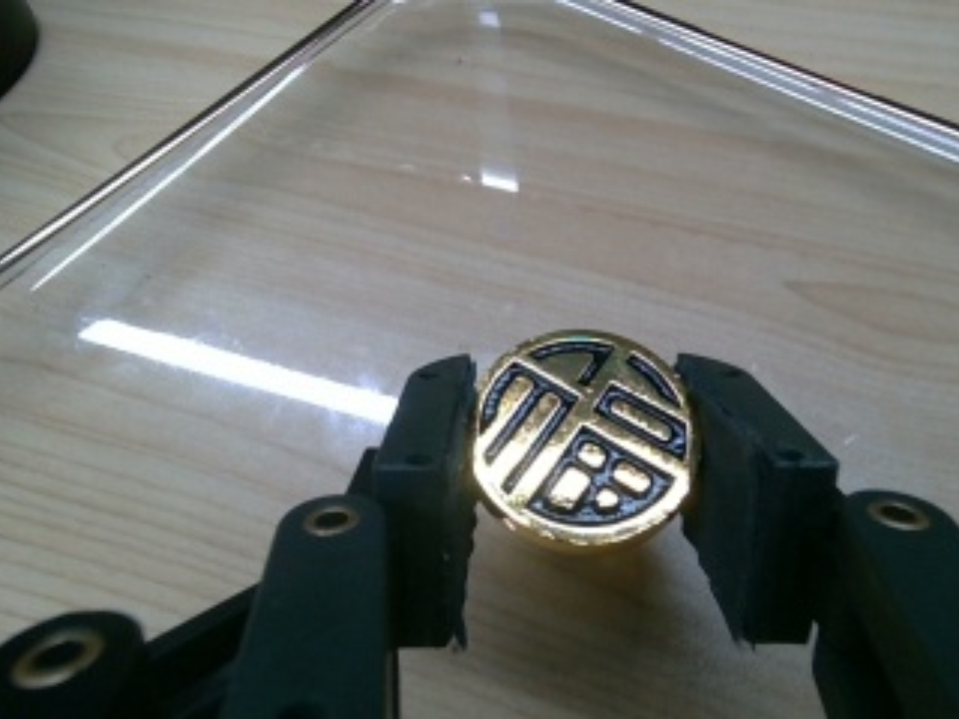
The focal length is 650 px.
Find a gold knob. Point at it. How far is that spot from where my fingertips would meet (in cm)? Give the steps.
Where the fingertips would meet: pixel (569, 397), depth ~ 11.2 cm
Gold knob: pixel (585, 441), depth ~ 8.5 cm
Ahead = object depth - fingertip depth = 8.5 - 11.2 = -2.7 cm
Right of the fingertips ~ 0.0 cm
Down from the fingertips ~ 0.4 cm
Straight-line distance = sqrt(ahead**2 + right**2 + down**2) = sqrt((-2.7)**2 + 0.0**2 + 0.4**2) = 2.7 cm
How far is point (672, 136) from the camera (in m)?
0.176
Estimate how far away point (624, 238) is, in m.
0.159
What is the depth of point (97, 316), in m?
0.150
